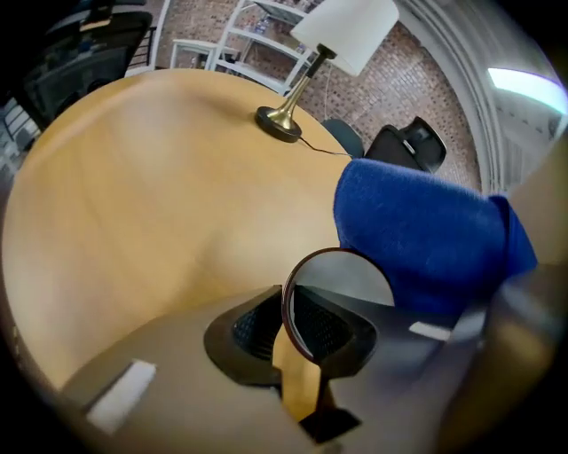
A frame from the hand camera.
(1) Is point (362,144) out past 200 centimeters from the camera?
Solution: No
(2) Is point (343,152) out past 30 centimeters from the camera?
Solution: Yes
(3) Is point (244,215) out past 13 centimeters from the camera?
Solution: Yes
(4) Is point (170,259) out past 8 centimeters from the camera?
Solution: Yes
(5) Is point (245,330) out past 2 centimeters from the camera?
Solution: Yes
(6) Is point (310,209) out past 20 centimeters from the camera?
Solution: Yes
